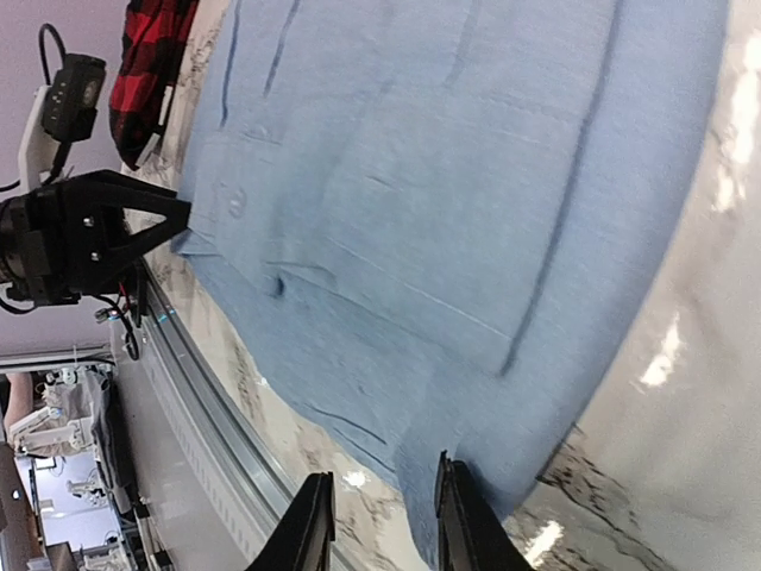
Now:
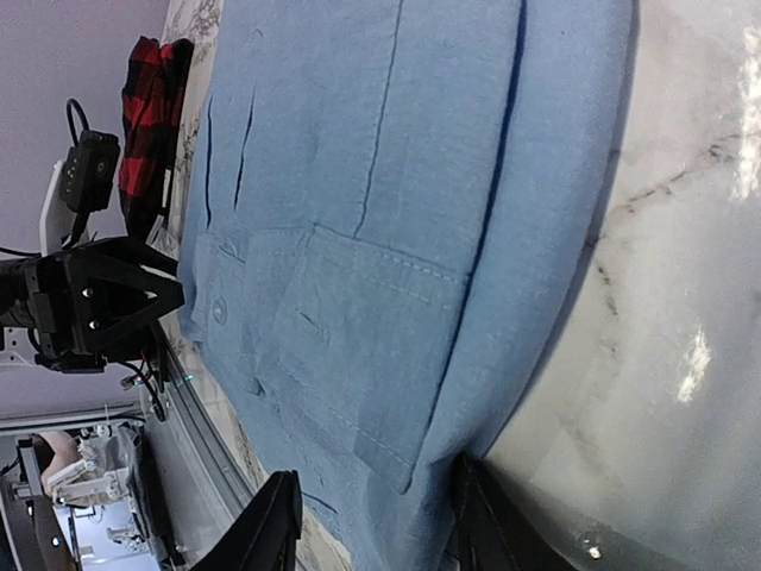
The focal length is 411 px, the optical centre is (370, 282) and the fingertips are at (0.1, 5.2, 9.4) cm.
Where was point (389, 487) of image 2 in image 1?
[479, 370]
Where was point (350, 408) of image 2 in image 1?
[431, 277]
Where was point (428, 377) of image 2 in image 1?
[542, 229]
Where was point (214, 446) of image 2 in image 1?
[198, 379]
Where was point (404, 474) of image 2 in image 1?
[503, 349]
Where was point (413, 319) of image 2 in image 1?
[525, 165]
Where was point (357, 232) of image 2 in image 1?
[451, 82]
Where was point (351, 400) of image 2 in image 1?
[434, 266]
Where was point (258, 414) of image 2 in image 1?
[271, 323]
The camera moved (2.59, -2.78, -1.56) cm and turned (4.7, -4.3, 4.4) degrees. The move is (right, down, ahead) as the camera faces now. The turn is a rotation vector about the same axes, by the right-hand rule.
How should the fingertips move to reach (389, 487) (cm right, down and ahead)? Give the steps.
Same point in image 1: (479, 370)
Lens distortion: large, but it has little effect on this depth
With the camera's turn undone = (479, 370) rotated by (-4.7, 4.3, -4.4) degrees = (524, 398)
Parallax in x = 524 - 389 = 135 px
Pixels from centre = 524 - 370 = 154 px
Depth = (focal length * move right - pixels from centre * move ahead) / parallax = (411 * 2.59 - 154 * (-1.56)) / 135 = (1064.49 - (-240.24)) / 135 = 1304.73 / 135 = 9.7 cm
Right of the camera ≈ 0.5 cm
Down from the camera ≈ 5.3 cm
From the fingertips = (right, down, depth) - fingertips = (0.5, 5.3, 9.7) - (0.1, 5.2, 9.4) = (0.4, 0.1, 0.3) cm
Would closing now pinch that exact spot? yes
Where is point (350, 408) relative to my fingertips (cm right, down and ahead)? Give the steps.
Same point in image 1: (431, 277)
Lens distortion: small
With the camera's turn undone = (431, 277) rotated by (-4.7, 4.3, -4.4) degrees = (464, 305)
Parallax in x = 464 - 350 = 114 px
Pixels from centre = 464 - 370 = 94 px
Depth = (focal length * move right - pixels from centre * move ahead) / parallax = (411 * 2.59 - 94 * (-1.56)) / 114 = (1064.49 - (-146.64)) / 114 = 1211.13 / 114 = 10.6 cm
Right of the camera ≈ -0.6 cm
Down from the camera ≈ 3.4 cm
From the fingertips = (right, down, depth) - fingertips = (-0.6, 3.4, 10.6) - (0.1, 5.2, 9.4) = (-0.7, -1.8, 1.2) cm
Would closing now pinch that exact spot? no
